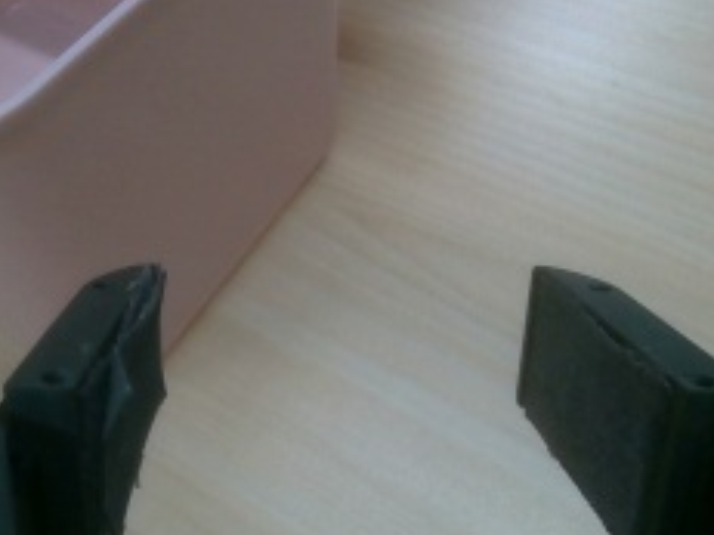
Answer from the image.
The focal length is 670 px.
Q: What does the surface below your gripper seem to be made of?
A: It looks like pale wood or a wood-effect laminate.
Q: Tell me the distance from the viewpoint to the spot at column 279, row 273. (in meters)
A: 0.247 m
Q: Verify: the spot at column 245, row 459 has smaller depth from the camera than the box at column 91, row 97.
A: no
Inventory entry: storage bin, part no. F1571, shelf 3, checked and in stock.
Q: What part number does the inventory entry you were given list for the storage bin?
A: F1571
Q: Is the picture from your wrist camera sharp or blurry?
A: The picture is rather soft and blurry, with little fine detail.
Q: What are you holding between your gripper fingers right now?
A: Nothing
